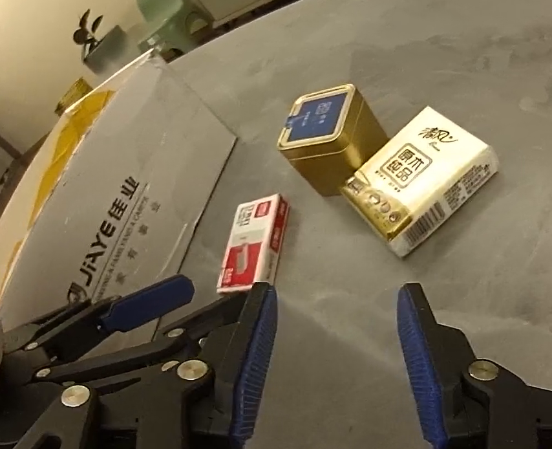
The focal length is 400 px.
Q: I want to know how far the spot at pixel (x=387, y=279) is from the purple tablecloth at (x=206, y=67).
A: Not visible.
Q: Give a pixel on a blue lid, and its distance along the optical axis in millimetres.
A: (x=329, y=139), 213 millimeters
Q: Work out how far the grey cardboard box at (x=125, y=209) is from the camera's viewpoint.
A: Approximately 281 millimeters.
Q: Calculate the distance from the spot at pixel (x=302, y=331) to the tissue pack at (x=422, y=180).
A: Approximately 106 millimeters.
